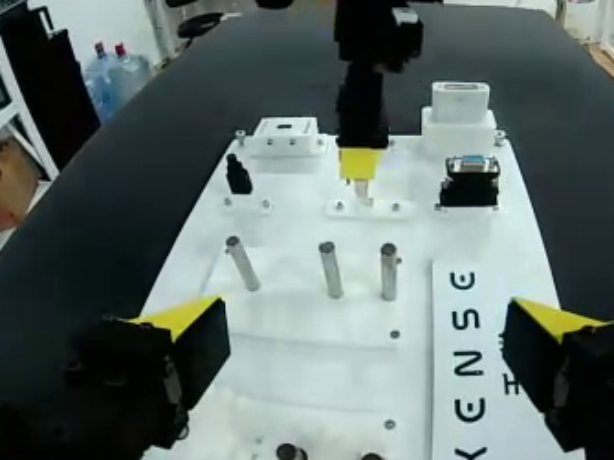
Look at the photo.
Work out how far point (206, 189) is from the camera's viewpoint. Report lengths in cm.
about 31.4 cm

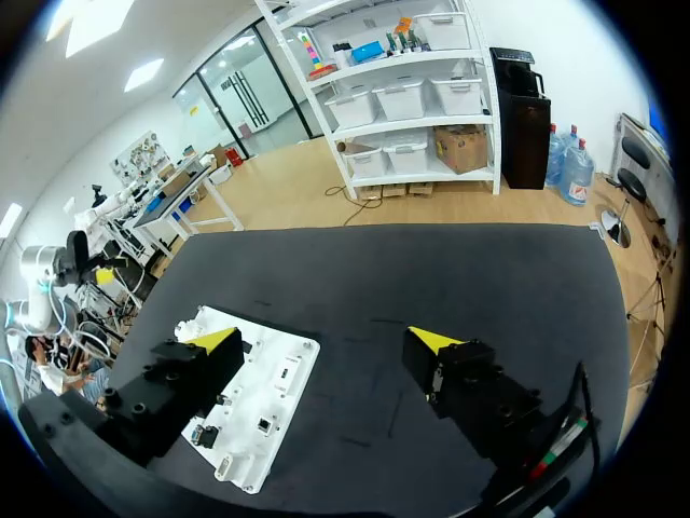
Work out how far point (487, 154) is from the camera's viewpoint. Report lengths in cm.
about 114.9 cm

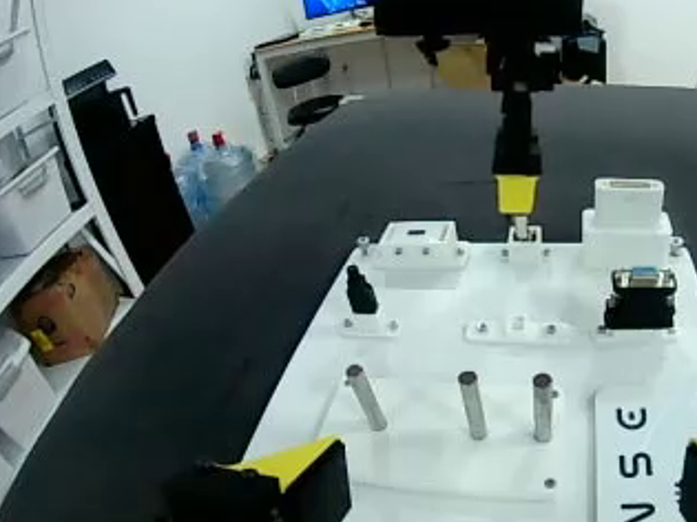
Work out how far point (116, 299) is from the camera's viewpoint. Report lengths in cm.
about 163.6 cm

